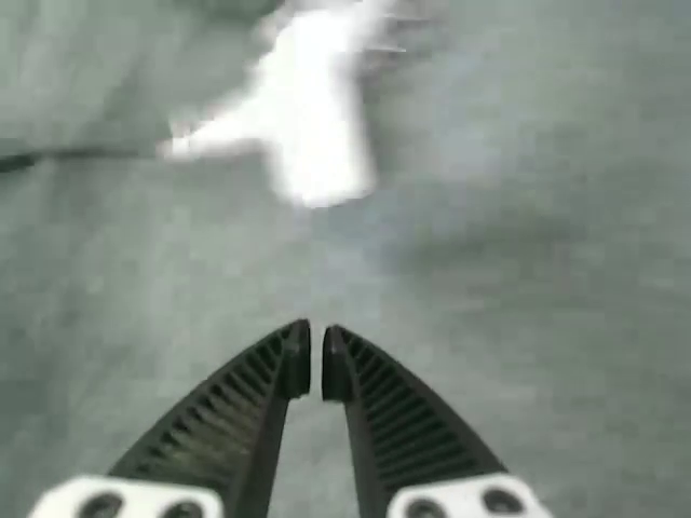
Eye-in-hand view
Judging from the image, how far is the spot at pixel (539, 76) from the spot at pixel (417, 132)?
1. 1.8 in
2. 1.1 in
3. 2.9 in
1
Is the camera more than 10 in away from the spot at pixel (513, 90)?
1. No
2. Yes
1
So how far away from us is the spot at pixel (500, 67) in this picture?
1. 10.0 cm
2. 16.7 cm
2
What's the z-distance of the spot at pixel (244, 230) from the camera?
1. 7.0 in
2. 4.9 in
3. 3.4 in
1
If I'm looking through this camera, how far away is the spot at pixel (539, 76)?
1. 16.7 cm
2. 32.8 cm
1
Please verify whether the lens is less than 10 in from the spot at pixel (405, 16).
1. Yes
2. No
1
